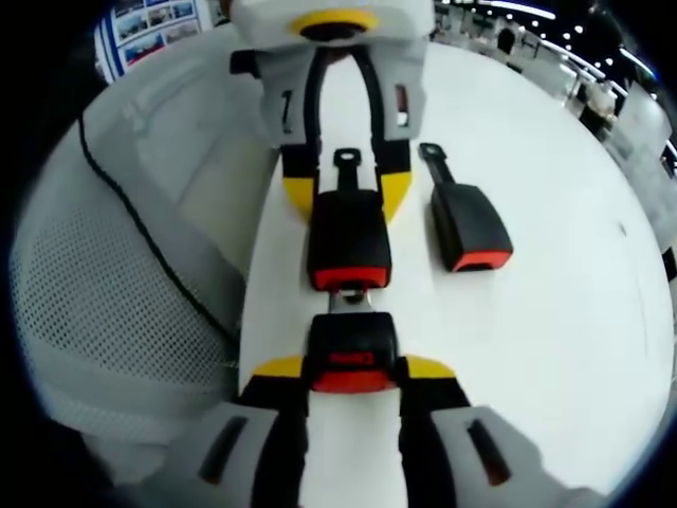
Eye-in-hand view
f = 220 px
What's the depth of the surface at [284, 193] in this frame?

195 mm

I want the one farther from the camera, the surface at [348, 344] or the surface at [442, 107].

The surface at [442, 107]

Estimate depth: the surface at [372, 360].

106 mm

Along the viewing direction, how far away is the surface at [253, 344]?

136 mm

